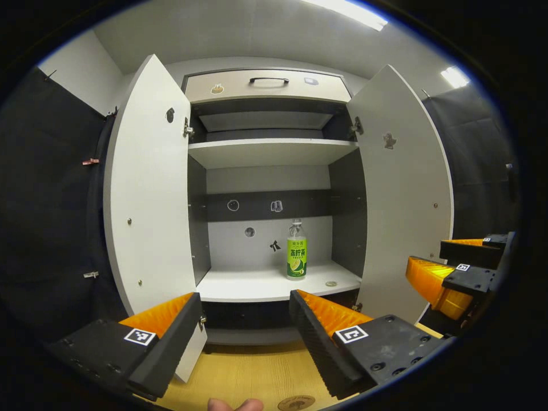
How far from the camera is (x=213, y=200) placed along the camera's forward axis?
0.693m

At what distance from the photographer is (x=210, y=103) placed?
431 millimetres

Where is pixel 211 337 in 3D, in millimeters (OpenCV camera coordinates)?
(-212, 585, 500)

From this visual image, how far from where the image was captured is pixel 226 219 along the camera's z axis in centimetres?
69.8

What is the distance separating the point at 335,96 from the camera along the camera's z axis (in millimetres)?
464

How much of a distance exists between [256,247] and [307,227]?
0.230m

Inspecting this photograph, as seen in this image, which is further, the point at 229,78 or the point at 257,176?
the point at 257,176

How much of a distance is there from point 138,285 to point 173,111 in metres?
0.395

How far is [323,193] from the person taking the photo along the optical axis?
0.764 m

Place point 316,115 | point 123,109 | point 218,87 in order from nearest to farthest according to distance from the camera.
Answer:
point 123,109, point 218,87, point 316,115

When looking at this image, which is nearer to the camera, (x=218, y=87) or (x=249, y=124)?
(x=218, y=87)

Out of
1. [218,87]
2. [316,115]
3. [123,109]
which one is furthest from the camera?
[316,115]

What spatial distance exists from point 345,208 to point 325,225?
0.153 metres

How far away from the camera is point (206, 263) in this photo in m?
0.614

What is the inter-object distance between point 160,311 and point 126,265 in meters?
0.124

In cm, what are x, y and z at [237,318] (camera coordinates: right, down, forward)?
(-13.6, 55.9, 63.9)

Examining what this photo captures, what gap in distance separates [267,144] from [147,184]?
1.114ft

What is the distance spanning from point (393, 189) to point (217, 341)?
0.796 meters

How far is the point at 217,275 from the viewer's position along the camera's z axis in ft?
1.949

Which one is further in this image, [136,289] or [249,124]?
[249,124]

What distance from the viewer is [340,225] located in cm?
67.8

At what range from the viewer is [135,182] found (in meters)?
0.198

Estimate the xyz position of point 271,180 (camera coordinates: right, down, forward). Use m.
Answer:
(-0.009, -0.116, 0.732)
